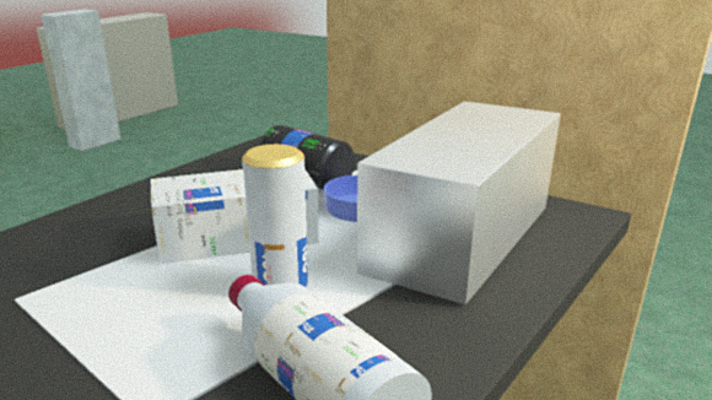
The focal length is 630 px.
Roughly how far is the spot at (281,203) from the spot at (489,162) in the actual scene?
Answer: 19 cm
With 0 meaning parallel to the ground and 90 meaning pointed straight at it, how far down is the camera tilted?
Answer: 23 degrees
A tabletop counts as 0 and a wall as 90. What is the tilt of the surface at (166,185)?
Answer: 0 degrees
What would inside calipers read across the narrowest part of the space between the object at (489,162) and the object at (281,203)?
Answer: 5 cm
